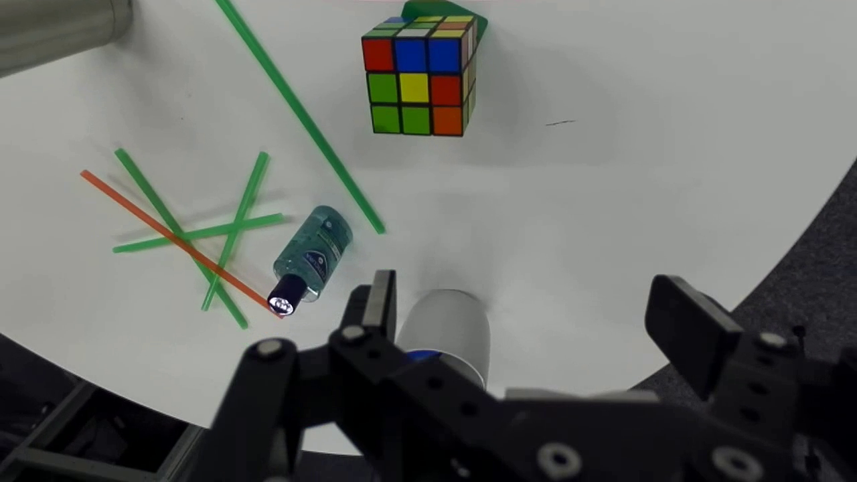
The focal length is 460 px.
Distance from the cube seen at (419, 83) to the orange stick seen at (167, 231) in millimeters? Digits only.
Answer: 374
Estimate the small teal bottle's real width, not how big it looks in the image. Report lengths in millimeters. Digits only.
Answer: 48
From this vantage point, how far off is the orange stick in millimeters? Digits only.
Answer: 491
nearer the camera? the cube or the small teal bottle
Answer: cube
The small teal bottle: how long in millimeters? Digits only.
Answer: 115
